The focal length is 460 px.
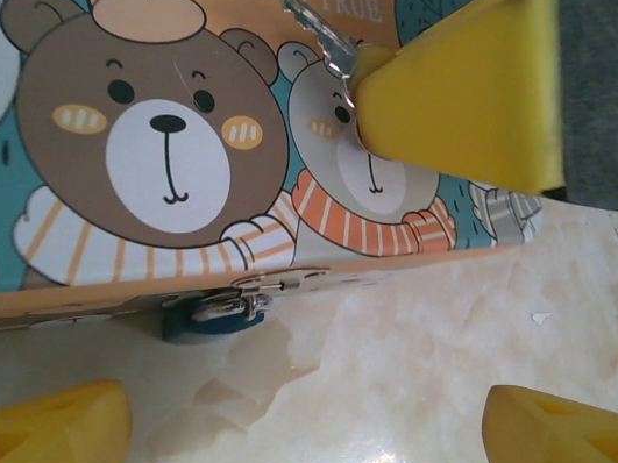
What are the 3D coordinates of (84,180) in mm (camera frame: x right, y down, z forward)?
(-36, -8, 73)

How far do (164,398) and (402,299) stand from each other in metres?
0.10

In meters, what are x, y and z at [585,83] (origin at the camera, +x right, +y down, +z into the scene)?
(0.042, -0.023, 0.070)

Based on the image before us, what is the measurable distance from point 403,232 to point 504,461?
0.164 feet

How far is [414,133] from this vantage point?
87 mm

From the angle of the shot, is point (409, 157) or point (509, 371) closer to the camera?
point (409, 157)

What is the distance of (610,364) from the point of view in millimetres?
255

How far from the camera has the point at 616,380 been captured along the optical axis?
25.4cm

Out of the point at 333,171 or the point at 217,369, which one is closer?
the point at 333,171

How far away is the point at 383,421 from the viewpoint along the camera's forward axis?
173mm

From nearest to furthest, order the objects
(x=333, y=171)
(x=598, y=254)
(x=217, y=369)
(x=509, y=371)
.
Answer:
1. (x=333, y=171)
2. (x=217, y=369)
3. (x=509, y=371)
4. (x=598, y=254)

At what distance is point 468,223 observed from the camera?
0.384 feet

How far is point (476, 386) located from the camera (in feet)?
0.66

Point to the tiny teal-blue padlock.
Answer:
[197,321]

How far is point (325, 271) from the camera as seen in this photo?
4.03 inches

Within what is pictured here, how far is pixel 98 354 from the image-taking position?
0.13 metres

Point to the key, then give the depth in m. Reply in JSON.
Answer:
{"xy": [319, 34], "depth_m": 0.101}

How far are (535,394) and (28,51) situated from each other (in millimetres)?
108

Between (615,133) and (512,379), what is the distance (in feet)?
0.56
